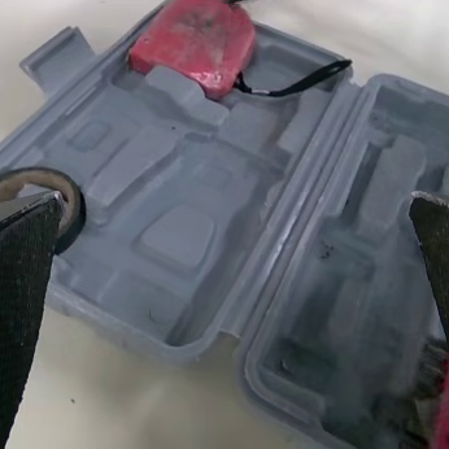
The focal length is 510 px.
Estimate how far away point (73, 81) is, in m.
0.25
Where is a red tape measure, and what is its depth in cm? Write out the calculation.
Pixel: (192, 42)
Opposite edges: (150, 24), (249, 59)
Size in pixels = √((249 - 150)² + (59 - 24)²) = 105 px
Actual size ≈ 6.1 cm
Depth = focal length · actual size / size in pixels = 510 · 6.1 / 105 = 29.6 cm
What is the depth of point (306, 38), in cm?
33.8
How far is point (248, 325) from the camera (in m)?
0.18
